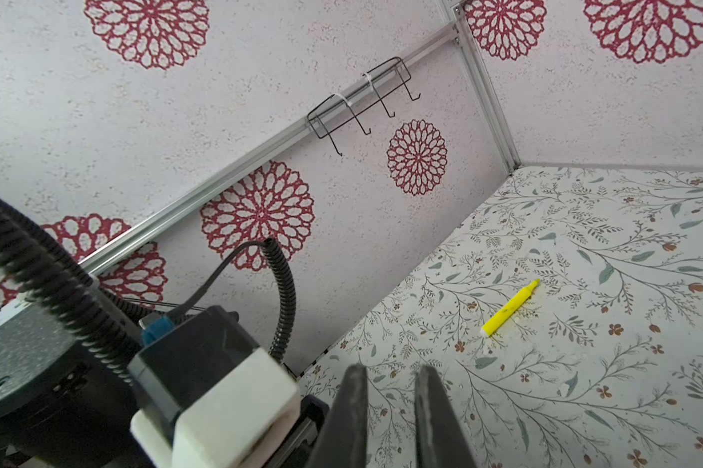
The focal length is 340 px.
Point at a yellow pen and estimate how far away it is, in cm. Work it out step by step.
Position in the image: (497, 320)
Endpoints: (482, 335), (538, 279)
Span in pixels = √((538 - 482)² + (335 - 279)²) = 79 px
Real span ≈ 12.3 cm
Distance = focal length · real span / span in pixels = 340 · 12.3 / 79 = 52.9 cm
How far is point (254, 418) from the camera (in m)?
0.098
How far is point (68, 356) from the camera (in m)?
0.138
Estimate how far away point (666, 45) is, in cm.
52.8
